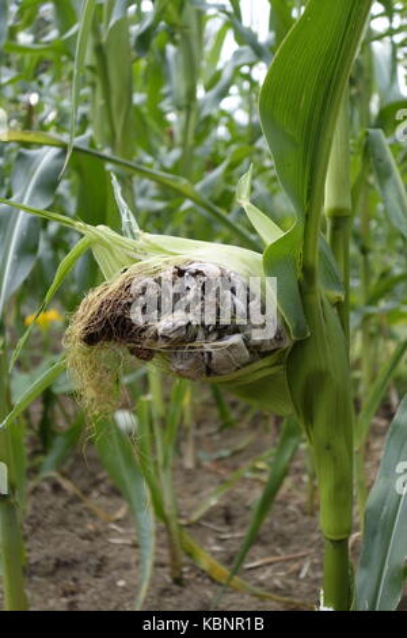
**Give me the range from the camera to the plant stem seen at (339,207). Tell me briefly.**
0.921 m.

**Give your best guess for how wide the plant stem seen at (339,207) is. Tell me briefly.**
It measures about 0.020 m.

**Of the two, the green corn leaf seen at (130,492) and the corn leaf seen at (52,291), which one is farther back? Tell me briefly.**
the green corn leaf

